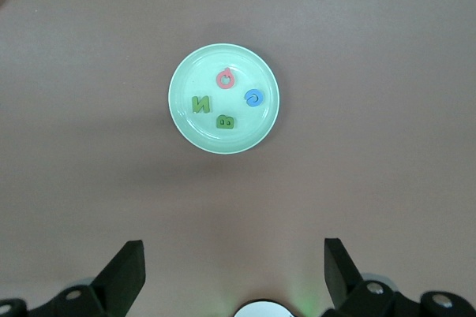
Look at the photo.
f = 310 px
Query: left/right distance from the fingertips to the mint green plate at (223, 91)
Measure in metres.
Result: left 0.042 m
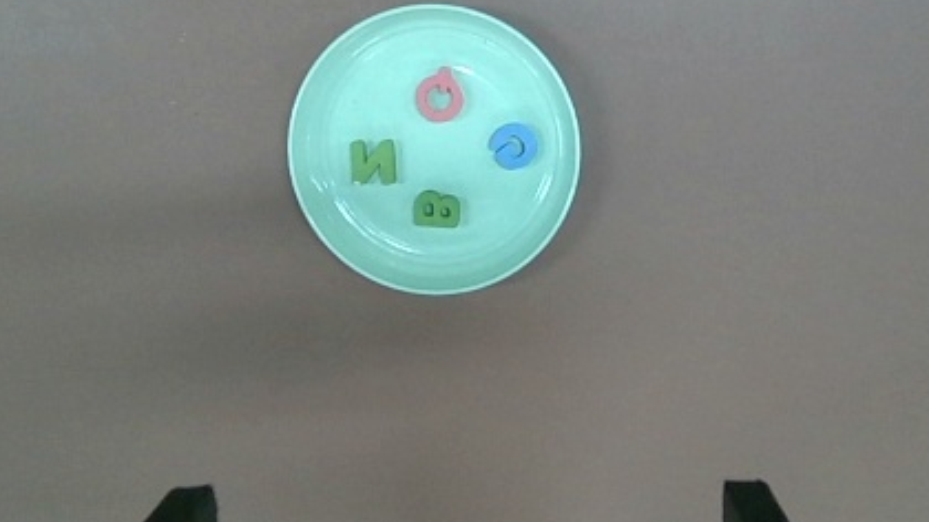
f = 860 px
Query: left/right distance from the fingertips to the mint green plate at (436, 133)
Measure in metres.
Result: left 0.048 m
